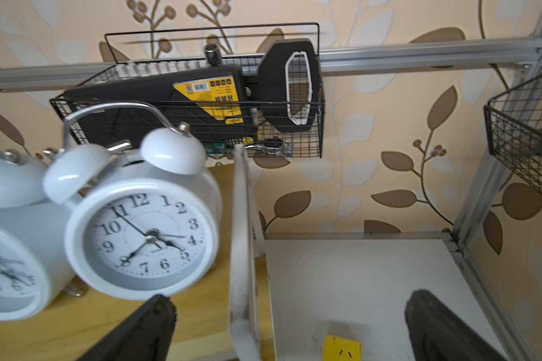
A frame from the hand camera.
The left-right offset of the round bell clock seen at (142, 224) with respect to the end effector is 92 mm to the left.
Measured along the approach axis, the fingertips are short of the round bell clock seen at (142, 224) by 59 mm.
